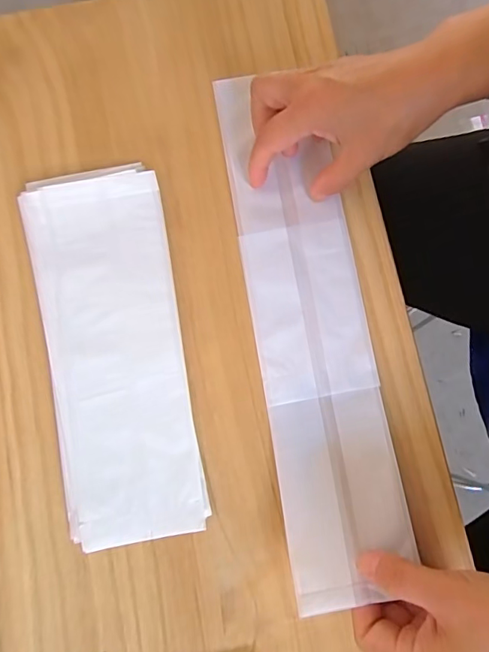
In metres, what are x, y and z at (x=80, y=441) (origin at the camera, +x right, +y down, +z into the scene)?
(-0.103, 0.077, 0.334)

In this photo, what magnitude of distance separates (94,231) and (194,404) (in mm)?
144

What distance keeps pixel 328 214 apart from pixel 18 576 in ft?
1.05

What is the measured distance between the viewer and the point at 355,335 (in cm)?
32.8

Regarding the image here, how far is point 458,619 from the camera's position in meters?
0.21

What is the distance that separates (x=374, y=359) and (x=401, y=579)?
0.14 m

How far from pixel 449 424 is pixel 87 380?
0.68 m

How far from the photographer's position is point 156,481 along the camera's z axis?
320 mm

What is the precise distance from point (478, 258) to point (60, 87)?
365 millimetres

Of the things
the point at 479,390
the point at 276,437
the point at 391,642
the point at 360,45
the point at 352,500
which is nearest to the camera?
the point at 391,642

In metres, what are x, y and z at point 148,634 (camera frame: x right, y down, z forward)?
(-0.057, 0.196, 0.312)

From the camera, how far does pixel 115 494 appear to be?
1.058 feet

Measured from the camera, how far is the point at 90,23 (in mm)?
403

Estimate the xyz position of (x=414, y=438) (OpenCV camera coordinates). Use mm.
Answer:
(119, 78, 311)

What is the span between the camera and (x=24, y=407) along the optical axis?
351 millimetres

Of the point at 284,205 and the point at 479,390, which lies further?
the point at 479,390

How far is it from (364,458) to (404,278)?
182 mm

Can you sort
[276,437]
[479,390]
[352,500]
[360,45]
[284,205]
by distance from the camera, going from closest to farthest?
[352,500] < [276,437] < [284,205] < [479,390] < [360,45]

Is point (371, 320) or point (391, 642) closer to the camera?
point (391, 642)

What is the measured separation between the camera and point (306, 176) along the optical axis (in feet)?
1.17

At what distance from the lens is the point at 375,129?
27.4 cm

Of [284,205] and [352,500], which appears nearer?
[352,500]

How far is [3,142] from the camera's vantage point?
1.281 feet
